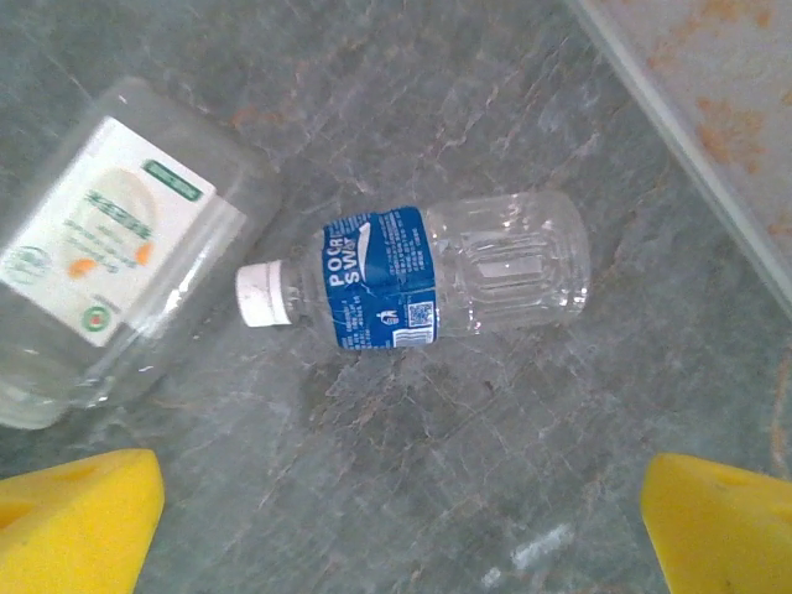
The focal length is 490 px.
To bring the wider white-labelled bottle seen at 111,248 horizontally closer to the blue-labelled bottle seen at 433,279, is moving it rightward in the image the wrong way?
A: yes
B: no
B
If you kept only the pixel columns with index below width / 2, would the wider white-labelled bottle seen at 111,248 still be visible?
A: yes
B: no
A
